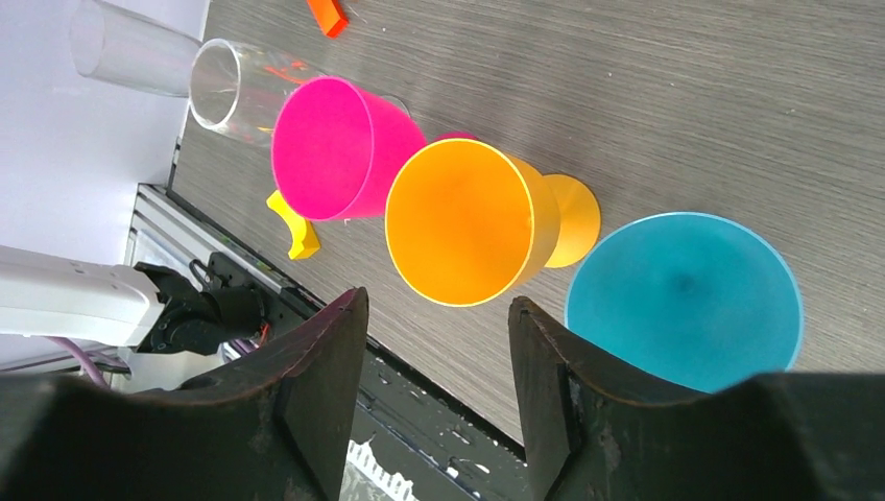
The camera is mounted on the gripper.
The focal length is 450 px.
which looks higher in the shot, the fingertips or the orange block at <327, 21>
The orange block at <327, 21> is higher in the shot.
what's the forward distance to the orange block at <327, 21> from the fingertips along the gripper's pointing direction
Around 39.1 cm to go.
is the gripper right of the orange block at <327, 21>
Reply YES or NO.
YES.
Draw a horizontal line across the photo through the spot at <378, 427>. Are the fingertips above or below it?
The fingertips appear above the spot at <378, 427> in the photo.
